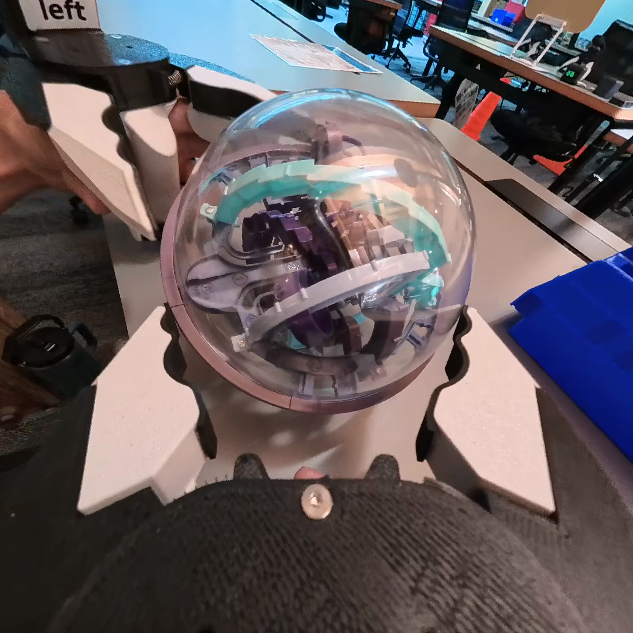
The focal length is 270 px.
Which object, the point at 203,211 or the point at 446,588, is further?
the point at 203,211

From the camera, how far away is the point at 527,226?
42.9cm

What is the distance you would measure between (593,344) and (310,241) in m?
0.253

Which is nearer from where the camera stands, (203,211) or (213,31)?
(203,211)

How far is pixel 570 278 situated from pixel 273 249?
0.791 feet

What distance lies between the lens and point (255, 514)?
4.8 cm

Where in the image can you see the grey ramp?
(328, 284)

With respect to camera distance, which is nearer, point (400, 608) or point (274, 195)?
point (400, 608)

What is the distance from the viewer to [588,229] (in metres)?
0.476

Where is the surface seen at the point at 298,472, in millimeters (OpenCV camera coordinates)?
(-11, 93, 159)

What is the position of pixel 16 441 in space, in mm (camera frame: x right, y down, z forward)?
(-790, 330, 701)

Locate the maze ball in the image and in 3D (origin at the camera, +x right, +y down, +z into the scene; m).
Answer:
[318, 250], at (0.001, -0.025, 0.101)

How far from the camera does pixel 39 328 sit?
0.596 meters

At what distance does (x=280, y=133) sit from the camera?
0.107m

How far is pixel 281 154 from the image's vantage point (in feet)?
0.346

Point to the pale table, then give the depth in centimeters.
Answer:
(507, 219), 42.8 centimeters

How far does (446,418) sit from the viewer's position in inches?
2.72

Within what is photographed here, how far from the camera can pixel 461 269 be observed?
0.112 m

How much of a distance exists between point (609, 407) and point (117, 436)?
32.8 cm

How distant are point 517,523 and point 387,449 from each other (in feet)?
0.465
